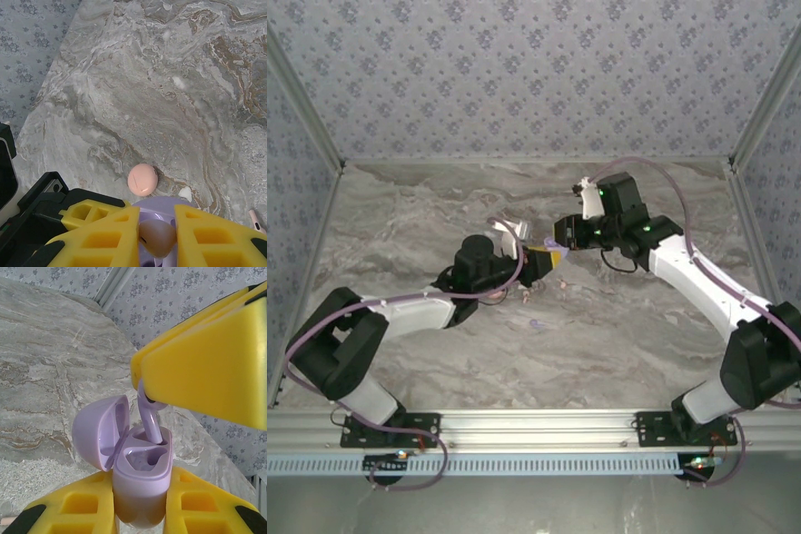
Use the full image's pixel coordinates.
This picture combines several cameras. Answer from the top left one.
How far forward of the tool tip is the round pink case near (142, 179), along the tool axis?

About 7.7 inches.

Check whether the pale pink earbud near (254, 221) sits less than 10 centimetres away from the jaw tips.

No.

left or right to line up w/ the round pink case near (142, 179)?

Left.

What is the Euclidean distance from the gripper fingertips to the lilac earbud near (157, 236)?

About 0.3 inches.

